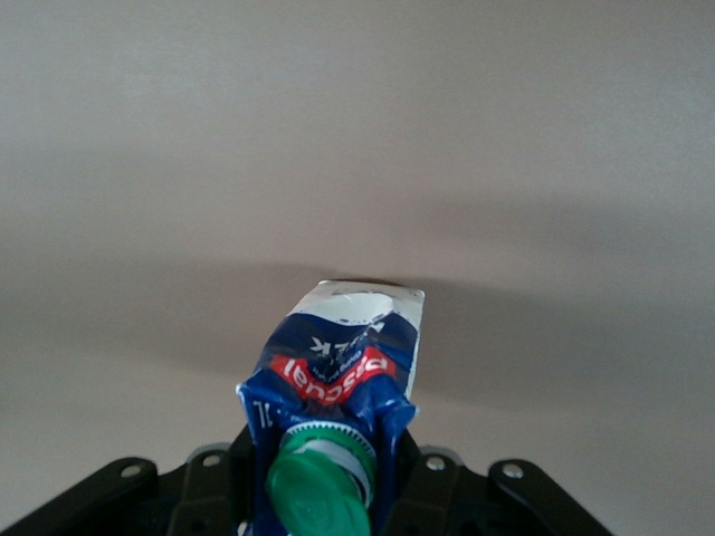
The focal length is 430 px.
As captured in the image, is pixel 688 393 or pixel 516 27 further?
pixel 688 393

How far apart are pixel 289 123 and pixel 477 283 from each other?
0.560ft

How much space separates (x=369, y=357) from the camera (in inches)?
5.86

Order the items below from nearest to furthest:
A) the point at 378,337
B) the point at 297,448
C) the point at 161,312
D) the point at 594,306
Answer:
the point at 297,448, the point at 378,337, the point at 594,306, the point at 161,312

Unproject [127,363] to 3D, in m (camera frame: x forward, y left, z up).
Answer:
(0.353, 0.191, -0.077)

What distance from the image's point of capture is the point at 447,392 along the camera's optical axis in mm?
339

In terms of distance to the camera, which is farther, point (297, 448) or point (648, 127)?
point (648, 127)

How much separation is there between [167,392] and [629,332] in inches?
14.37

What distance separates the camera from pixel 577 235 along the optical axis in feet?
0.968

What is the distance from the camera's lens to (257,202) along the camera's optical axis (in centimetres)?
30.5

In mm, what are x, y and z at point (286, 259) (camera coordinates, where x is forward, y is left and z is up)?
(316, 54, 7)

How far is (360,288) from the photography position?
292 mm

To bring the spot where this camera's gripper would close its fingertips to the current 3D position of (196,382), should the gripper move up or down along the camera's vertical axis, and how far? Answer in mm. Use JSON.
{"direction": "down", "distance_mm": 33}

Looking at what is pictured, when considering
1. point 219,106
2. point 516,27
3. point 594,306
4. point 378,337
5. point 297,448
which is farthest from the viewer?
point 594,306

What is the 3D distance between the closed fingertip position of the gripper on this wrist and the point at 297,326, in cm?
4.1

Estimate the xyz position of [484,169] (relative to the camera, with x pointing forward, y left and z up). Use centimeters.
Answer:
(28.7, -8.2, 6.7)

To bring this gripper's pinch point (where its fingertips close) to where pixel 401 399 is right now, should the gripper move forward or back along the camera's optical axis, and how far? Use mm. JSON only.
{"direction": "back", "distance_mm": 30}

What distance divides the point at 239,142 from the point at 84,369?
9.23 inches

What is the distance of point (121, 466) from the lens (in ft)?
0.364

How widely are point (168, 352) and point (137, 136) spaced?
0.166m

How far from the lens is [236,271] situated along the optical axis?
1.054ft

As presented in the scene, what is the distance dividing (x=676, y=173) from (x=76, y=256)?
42.8cm

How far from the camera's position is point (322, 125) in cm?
28.6

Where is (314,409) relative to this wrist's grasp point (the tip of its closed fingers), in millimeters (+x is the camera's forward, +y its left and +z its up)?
(-31, 3, 17)

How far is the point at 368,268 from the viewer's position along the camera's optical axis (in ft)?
1.028

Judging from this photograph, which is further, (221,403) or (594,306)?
(221,403)
